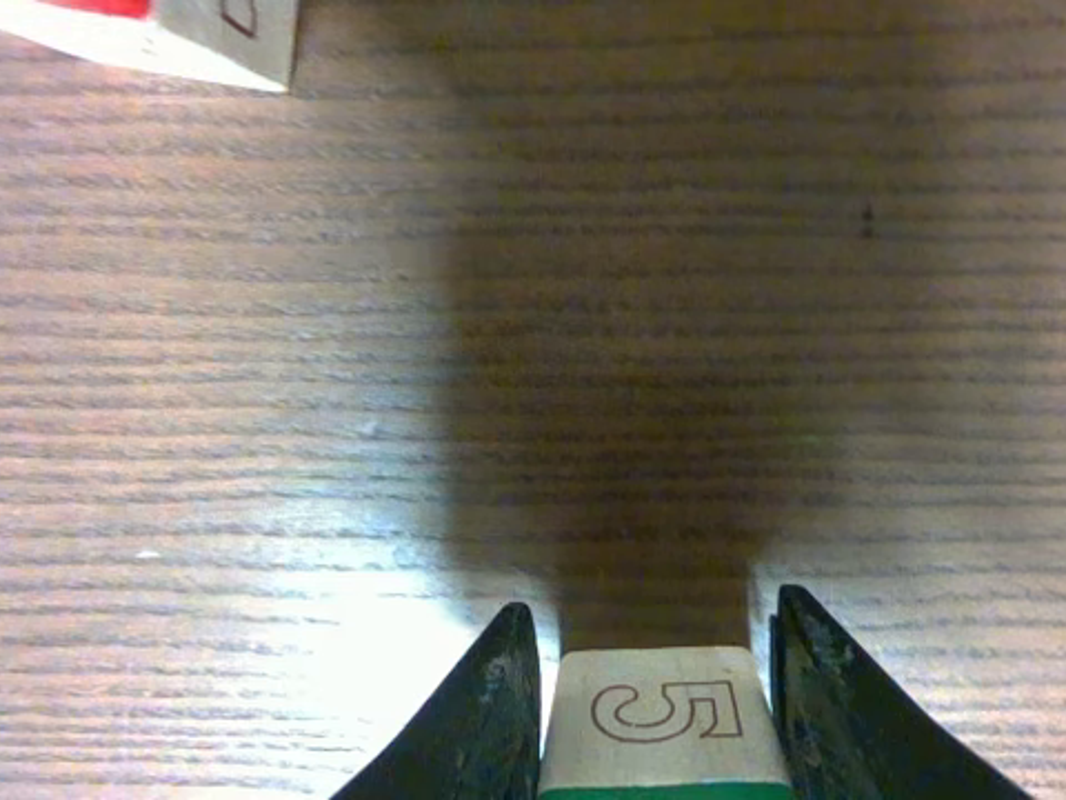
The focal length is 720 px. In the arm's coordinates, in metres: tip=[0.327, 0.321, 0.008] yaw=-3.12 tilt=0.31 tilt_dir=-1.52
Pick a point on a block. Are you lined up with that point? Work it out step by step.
Block: pixel (660, 734)
Spot straight below the gripper: (635, 661)
Gap right in the picture ~ 0.003 m
Gap up in the picture ~ -0.001 m
Picture right, in the arm's axes = (cos(yaw), sin(yaw)) = (cos(-3.12), sin(-3.12)) = (-1.000, -0.022)
Picture up, in the arm's axes = (-sin(yaw), cos(yaw)) = (0.022, -1.000)
Move = gap right * picture right + gap up * picture up = 0.003 * (-1.000, -0.022) + (-0.001) * (0.022, -1.000) = (-0.003, 0.001) m
New position = tip + move = (0.327, 0.321) + (-0.003, 0.001) = (0.324, 0.322) m
Distance to move = sqrt((-0.003)**2 + 0.001**2) = 0.003 m
Lined up (within 0.02 m)? 0.003 < 0.02, so yes
